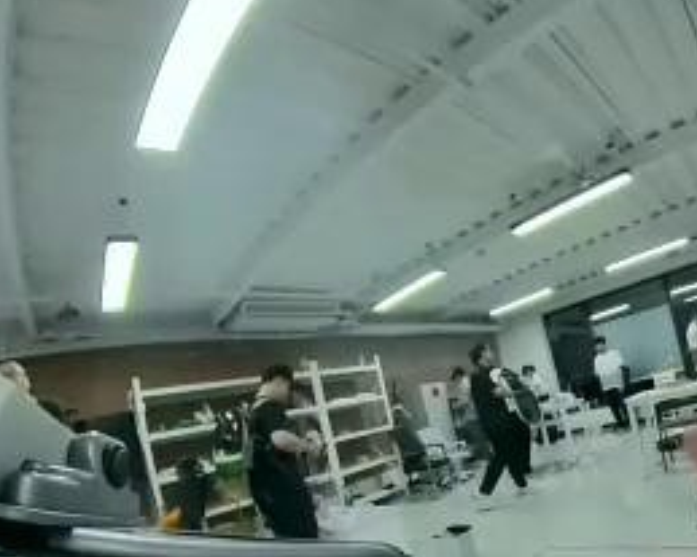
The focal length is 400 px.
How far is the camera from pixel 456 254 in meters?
4.243

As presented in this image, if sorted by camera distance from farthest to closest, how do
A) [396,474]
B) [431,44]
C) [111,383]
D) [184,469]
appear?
1. [396,474]
2. [111,383]
3. [184,469]
4. [431,44]

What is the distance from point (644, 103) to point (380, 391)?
407.4 cm

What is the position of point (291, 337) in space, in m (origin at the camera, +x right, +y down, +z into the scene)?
(-0.714, 0.715, 5.263)

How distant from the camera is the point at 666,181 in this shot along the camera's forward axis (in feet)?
11.095

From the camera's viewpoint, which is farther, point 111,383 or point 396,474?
point 396,474

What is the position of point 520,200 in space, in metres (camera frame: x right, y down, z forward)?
(1.536, -0.788, 3.652)

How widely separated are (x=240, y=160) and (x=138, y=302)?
2269 mm

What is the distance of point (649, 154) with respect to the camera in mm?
2750

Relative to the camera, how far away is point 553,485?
3156 millimetres

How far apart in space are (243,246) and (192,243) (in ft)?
1.410

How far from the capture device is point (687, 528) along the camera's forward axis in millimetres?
1356

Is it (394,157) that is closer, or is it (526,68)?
(526,68)

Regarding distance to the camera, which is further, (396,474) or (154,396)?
(396,474)

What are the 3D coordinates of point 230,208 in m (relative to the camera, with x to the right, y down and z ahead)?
(-0.879, -0.528, 3.259)

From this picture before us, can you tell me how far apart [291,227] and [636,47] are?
2.614 metres

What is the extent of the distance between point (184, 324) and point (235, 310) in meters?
0.674

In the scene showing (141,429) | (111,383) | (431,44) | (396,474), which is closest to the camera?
(431,44)

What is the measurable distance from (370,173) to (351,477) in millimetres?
3523

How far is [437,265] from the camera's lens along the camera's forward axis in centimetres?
442.8

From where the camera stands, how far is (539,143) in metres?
2.910

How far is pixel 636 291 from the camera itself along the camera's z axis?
414.4cm

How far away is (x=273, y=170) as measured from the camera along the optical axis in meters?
2.941
